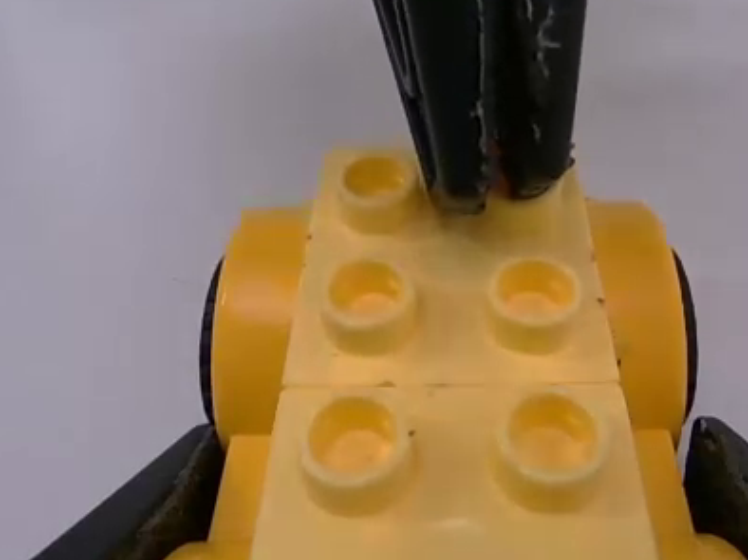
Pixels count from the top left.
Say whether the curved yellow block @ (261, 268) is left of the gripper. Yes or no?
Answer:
Yes
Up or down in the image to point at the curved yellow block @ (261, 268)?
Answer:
That's a move up.
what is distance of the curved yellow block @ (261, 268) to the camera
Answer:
Roughly 0.090 m from the viewpoint.
